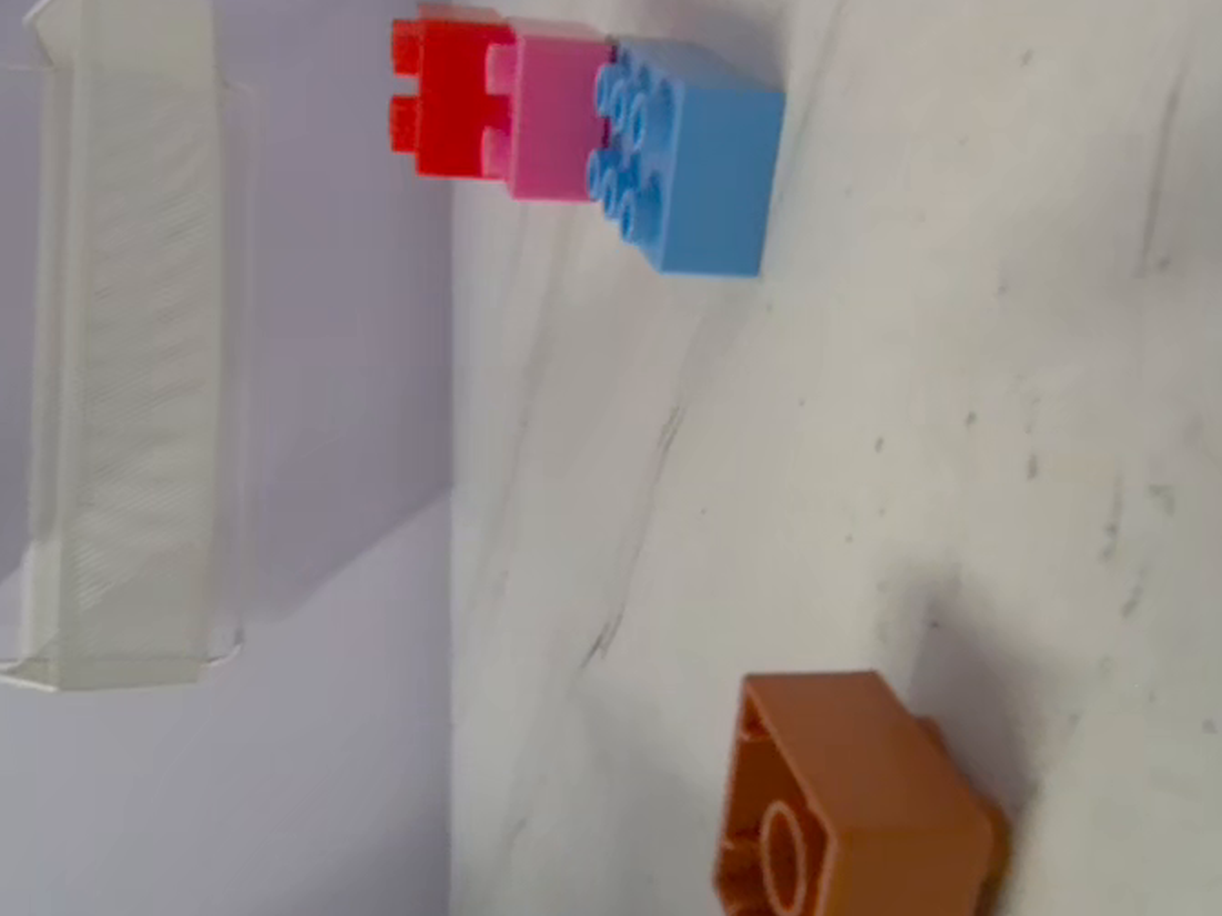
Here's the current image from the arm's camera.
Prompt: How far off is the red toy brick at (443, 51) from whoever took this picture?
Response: Around 264 mm.

